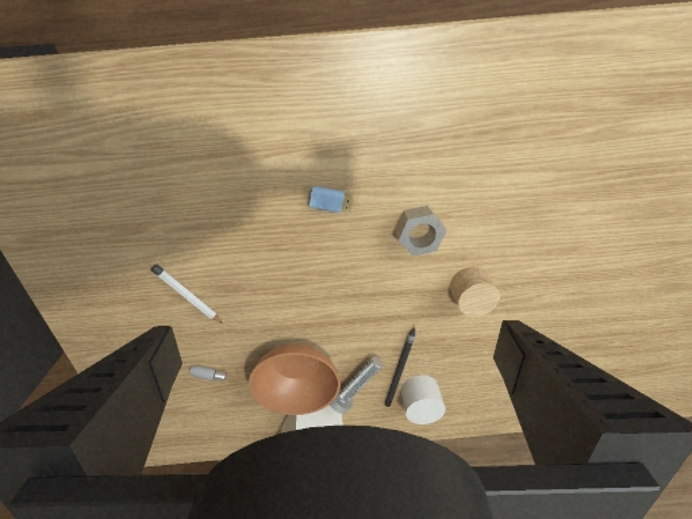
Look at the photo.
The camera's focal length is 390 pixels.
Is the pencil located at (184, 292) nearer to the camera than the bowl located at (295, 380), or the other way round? the pencil
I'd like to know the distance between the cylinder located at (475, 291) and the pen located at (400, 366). 13.9 centimeters
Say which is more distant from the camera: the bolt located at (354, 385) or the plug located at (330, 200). the bolt
